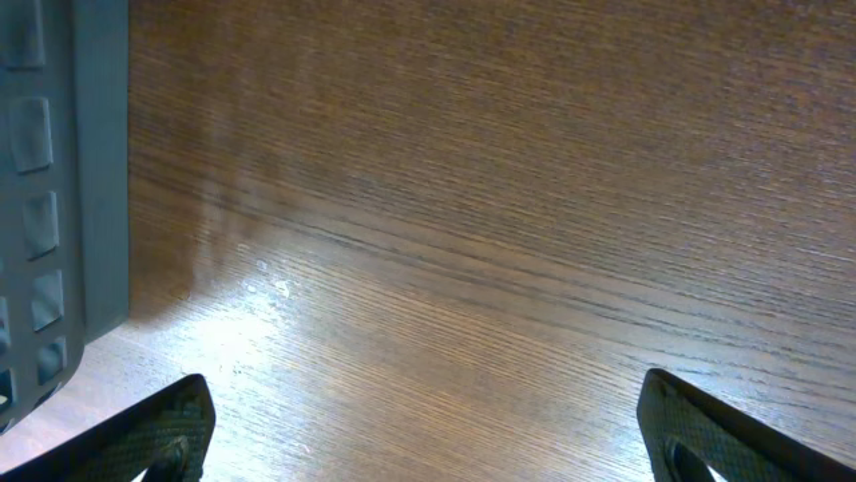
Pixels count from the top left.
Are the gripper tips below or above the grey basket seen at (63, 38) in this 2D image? below
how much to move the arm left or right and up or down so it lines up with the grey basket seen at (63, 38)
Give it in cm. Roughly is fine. 13 centimetres to the left, then 7 centimetres up
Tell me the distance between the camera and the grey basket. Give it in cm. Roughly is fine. 15 centimetres
